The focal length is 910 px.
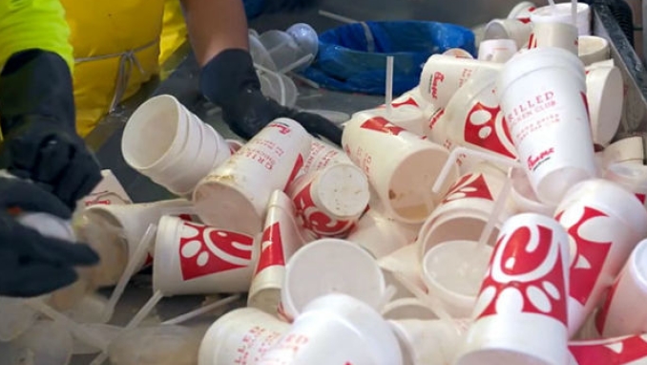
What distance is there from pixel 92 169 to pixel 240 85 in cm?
74

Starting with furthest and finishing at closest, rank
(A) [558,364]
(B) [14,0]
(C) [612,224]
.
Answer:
(B) [14,0] → (C) [612,224] → (A) [558,364]

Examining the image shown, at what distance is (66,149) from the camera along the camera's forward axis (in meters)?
1.19

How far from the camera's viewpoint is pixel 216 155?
4.45 feet

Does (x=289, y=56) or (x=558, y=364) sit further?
(x=289, y=56)

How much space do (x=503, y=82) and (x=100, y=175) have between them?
0.54 metres

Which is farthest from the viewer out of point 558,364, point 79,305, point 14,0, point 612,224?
point 14,0

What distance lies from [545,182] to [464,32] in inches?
50.2

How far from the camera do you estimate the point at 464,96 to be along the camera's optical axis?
129cm

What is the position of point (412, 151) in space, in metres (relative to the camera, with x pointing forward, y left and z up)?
(1.22, -0.12, 0.04)

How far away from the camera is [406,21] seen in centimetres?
247

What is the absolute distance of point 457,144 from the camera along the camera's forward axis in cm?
128

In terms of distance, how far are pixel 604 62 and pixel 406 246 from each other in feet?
1.86

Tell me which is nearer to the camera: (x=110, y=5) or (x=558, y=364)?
(x=558, y=364)

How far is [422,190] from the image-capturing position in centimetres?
125

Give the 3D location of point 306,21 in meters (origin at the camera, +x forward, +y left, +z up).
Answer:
(2.76, 0.05, 0.49)

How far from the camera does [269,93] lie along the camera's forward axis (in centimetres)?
212

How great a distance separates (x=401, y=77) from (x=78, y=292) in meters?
1.11

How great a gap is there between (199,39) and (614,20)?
2.96 feet

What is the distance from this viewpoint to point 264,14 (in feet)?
8.92

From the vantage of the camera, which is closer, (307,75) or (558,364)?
(558,364)

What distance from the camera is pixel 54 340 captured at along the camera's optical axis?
111cm

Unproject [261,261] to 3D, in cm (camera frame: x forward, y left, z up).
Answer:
(116, 8, -10)
